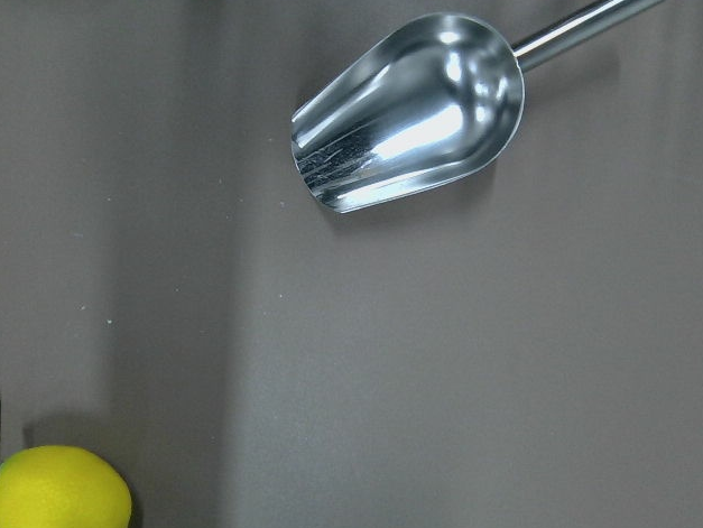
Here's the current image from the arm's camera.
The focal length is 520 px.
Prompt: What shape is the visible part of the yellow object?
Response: The visible part of the yellow object is rounded, like a dome.

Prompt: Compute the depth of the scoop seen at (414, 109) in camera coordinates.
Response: The camera is 32.7 cm from the scoop seen at (414, 109).

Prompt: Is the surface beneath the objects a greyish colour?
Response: Yes, it is greyish.

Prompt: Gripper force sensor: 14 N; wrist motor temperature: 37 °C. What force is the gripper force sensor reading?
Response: The gripper force sensor is reading 14 N.

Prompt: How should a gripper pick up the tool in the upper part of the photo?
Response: It should close firmly around the slim handle and keep the tool level as it lifts.

